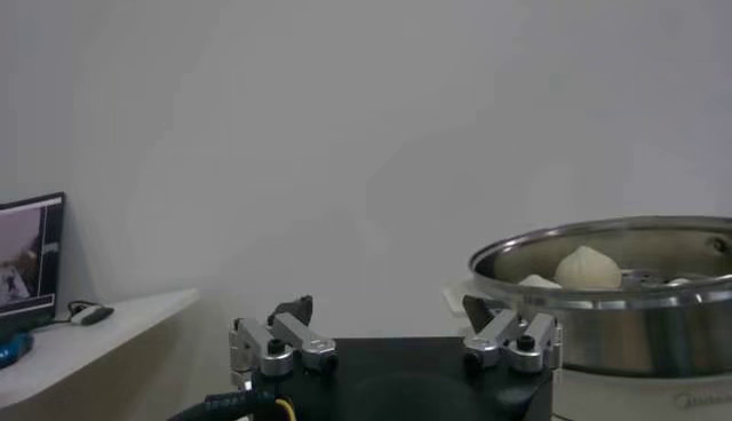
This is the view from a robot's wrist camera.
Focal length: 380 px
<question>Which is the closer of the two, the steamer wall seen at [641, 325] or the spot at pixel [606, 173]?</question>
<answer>The steamer wall seen at [641, 325].</answer>
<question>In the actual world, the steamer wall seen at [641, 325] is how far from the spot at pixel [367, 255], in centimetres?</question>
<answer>Around 47.8 cm.</answer>
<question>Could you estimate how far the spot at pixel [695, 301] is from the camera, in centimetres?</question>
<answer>Around 26.4 cm.</answer>
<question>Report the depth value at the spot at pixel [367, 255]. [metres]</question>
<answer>Around 0.705 m.</answer>
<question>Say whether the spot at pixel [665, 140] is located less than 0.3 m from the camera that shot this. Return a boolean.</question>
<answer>False</answer>
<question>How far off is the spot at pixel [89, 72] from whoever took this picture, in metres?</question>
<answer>Around 0.688 m.</answer>
